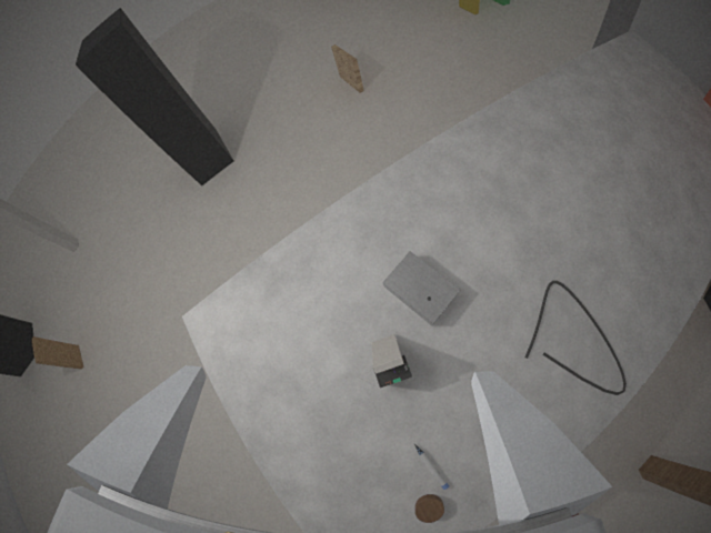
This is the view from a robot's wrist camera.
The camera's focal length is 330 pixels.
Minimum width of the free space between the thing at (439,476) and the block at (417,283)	0.197 m
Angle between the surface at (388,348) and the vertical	24 deg
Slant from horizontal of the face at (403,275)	0 deg
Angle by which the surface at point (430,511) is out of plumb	90 deg
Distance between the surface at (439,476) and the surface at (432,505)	0.051 m
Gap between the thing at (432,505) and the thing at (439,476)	0.016 m
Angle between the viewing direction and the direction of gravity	20 deg
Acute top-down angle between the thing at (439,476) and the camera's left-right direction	56 deg
